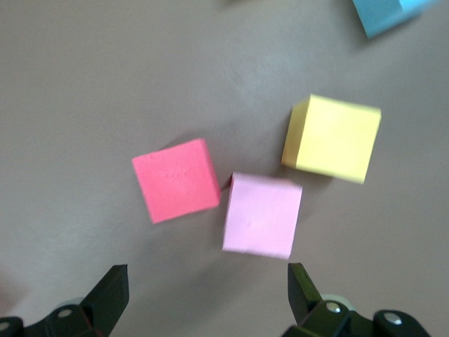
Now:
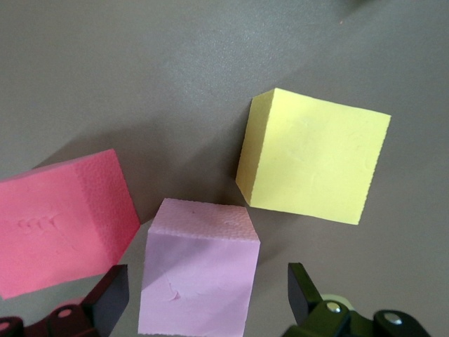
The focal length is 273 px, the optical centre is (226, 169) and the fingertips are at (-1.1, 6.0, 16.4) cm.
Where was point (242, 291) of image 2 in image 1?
[290, 219]
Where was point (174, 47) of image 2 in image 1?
[243, 75]
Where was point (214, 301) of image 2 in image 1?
[272, 227]
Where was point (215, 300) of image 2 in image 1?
[273, 226]
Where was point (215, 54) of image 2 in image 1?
[268, 79]
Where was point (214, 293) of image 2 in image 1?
[272, 221]
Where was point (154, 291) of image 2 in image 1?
[236, 221]
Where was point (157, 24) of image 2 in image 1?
[233, 61]
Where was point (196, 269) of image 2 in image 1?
[262, 206]
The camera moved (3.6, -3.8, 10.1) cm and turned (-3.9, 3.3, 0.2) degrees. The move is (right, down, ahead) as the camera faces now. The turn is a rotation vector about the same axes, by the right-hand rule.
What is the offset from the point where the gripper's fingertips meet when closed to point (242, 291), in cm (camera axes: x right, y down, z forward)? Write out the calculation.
In image 1: (290, 219)
Lens distortion: small
Without the rotation = (290, 219) rotated by (3.9, -3.3, -0.2) degrees = (273, 199)
Shift in y = 199 − 291 = -92 px
Pixels from centre = 199 − 169 = 30 px
Depth = (focal length × move down − pixels from centre × move ahead) / shift = (273 × (-3.8) − 30 × 10.1) / (-92) = (-1037.4 − 303) / (-92) = -1340.4 / (-92) = 14.6 cm
Right of the camera = (x − centre x) × depth / focal length = (242 − 226) × 14.6 / 273 = 0.9 cm
Down from the camera = (y − centre y) × depth / focal length = (291 − 169) × 14.6 / 273 = 6.5 cm
From the fingertips = (right, down, depth) − fingertips = (0.9, 6.5, 14.6) − (-1.1, 6.0, 16.4) = (2.0, 0.5, -1.8) cm
Would closing now pinch that exact spot? yes
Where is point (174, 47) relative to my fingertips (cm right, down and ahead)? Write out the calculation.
In image 1: (243, 75)
Lens distortion: small
Without the rotation = (243, 75) rotated by (3.9, -3.3, -0.2) degrees = (227, 54)
Shift in x = 227 − 174 = 53 px
Pixels from centre = 227 − 226 = 1 px
Depth = (focal length × move right − pixels from centre × move ahead) / shift = (273 × 3.6 − 1 × 10.1) / 53 = (982.8 − 10.1) / 53 = 972.7 / 53 = 18.4 cm
Right of the camera = (x − centre x) × depth / focal length = (174 − 226) × 18.4 / 273 = -3.5 cm
Down from the camera = (y − centre y) × depth / focal length = (47 − 169) × 18.4 / 273 = -8.2 cm
From the fingertips = (right, down, depth) − fingertips = (-3.5, -8.2, 18.4) − (-1.1, 6.0, 16.4) = (-2.4, -14.2, 2.0) cm
Would closing now pinch that exact spot? no
